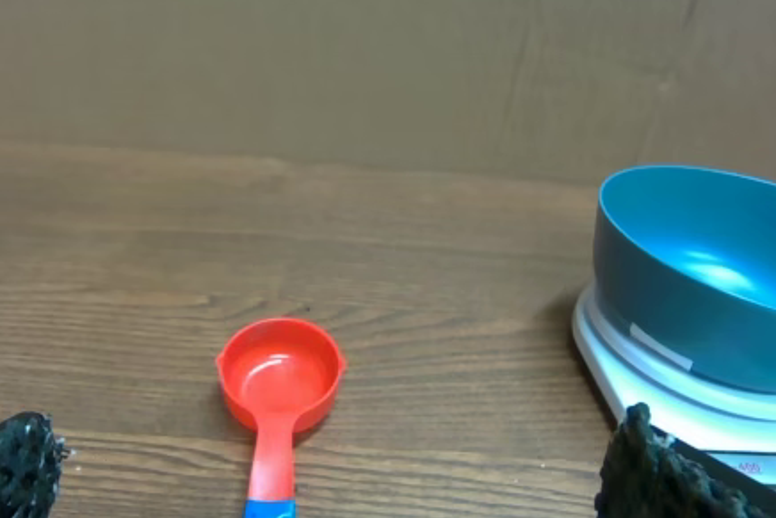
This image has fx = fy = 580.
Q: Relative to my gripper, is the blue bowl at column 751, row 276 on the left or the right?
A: right
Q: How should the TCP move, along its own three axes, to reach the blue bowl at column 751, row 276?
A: right 273 mm, down 115 mm, forward 260 mm
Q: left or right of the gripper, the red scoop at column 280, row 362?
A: left
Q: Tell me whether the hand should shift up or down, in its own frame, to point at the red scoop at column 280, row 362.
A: down
